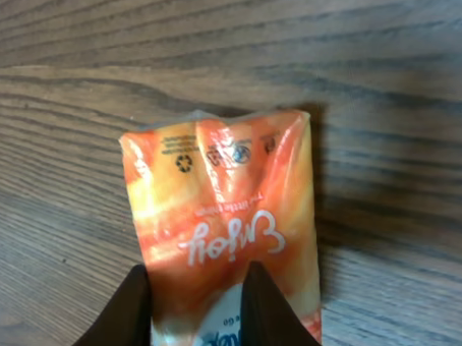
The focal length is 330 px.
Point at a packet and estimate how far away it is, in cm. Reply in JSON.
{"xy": [219, 171], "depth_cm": 8.8}
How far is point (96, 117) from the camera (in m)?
0.150
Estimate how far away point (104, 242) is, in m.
0.162
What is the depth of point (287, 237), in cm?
9.3
